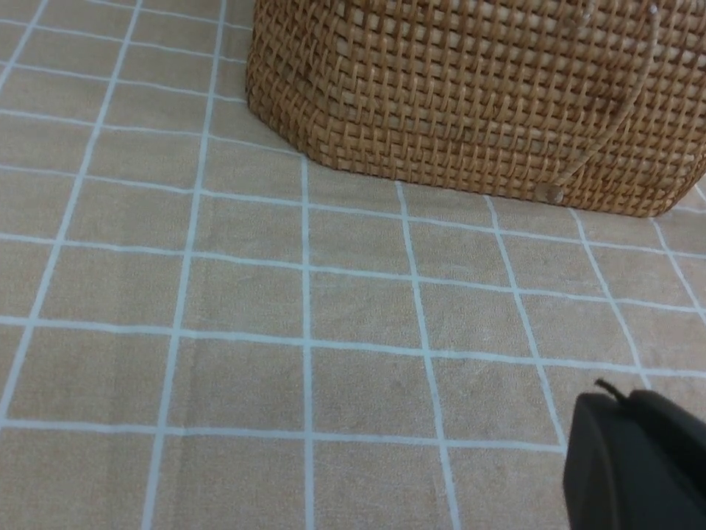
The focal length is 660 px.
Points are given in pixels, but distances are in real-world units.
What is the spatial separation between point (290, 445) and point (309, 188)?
0.470 feet

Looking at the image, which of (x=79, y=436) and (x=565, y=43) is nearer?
(x=79, y=436)

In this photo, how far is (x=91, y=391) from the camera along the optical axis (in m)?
0.222

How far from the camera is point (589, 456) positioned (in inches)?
4.03

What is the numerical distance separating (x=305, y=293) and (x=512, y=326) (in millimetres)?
96

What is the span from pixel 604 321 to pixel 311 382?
15.5cm

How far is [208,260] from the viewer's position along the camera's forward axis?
280mm

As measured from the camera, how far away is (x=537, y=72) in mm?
302

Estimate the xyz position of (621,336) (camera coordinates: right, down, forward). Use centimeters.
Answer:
(12.7, 3.4, 31.5)

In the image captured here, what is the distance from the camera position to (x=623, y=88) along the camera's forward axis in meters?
0.307

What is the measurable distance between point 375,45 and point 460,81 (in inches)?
1.69

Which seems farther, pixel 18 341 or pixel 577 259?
pixel 577 259

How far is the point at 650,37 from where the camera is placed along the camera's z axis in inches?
11.44

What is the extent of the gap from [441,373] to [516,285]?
77 millimetres

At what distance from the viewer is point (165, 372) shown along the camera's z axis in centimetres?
23.5

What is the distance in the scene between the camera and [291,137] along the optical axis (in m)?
0.346

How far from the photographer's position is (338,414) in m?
0.241

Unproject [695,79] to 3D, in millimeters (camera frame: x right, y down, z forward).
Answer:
(156, -85, 304)

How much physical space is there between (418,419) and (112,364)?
0.368ft

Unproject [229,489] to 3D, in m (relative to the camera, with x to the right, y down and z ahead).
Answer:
(-0.039, 0.071, 0.210)

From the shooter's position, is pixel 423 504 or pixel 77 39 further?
pixel 77 39
